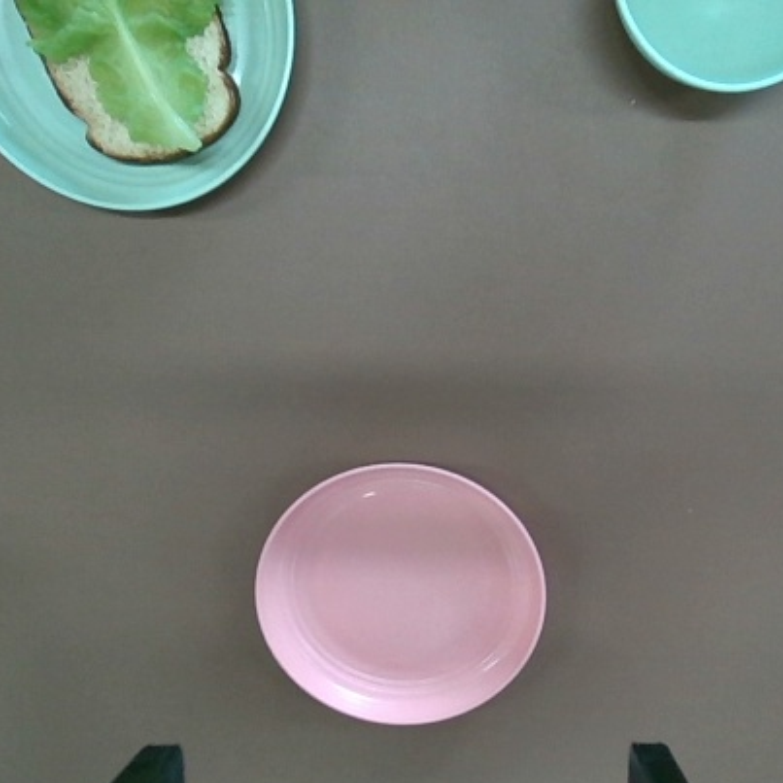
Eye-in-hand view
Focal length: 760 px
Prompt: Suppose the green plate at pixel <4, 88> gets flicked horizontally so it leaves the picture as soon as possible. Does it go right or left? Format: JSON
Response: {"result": "left"}

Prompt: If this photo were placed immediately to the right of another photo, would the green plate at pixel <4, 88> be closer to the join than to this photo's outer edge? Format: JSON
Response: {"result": "yes"}

